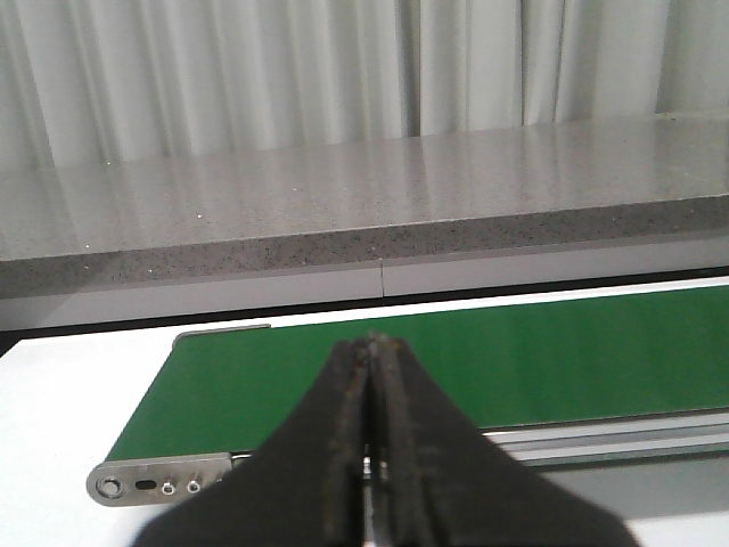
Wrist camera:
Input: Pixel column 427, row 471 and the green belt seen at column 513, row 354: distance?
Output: approx. 33.2 centimeters
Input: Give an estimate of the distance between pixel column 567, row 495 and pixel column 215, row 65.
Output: approx. 116.8 centimeters
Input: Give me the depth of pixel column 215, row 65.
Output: approx. 111.7 centimeters
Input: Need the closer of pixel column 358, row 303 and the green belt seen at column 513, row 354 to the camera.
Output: the green belt seen at column 513, row 354
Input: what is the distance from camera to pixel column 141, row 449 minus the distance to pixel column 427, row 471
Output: approx. 25.9 centimeters
